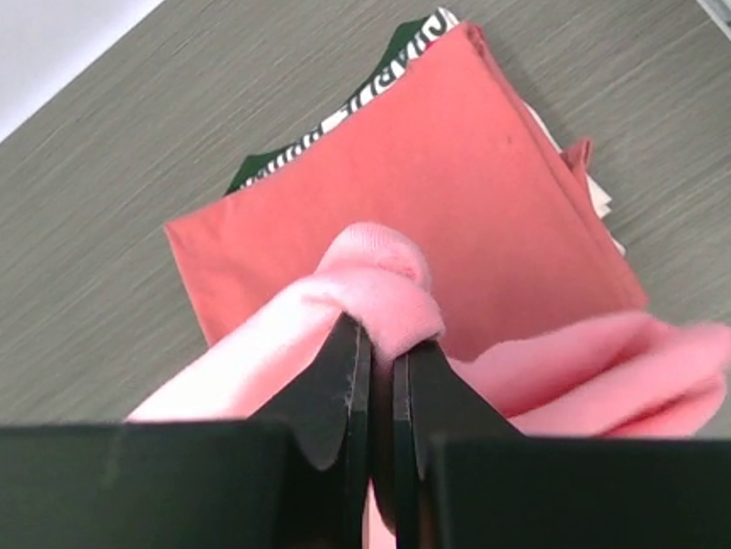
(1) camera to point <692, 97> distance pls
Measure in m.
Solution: 0.400 meters
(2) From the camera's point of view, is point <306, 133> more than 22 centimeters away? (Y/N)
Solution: Y
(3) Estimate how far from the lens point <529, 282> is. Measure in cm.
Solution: 34.1 centimeters
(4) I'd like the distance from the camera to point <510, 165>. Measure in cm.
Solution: 36.0 centimeters
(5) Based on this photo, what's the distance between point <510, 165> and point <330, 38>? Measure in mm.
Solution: 239 millimeters
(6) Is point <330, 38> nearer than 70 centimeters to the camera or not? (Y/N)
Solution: Y
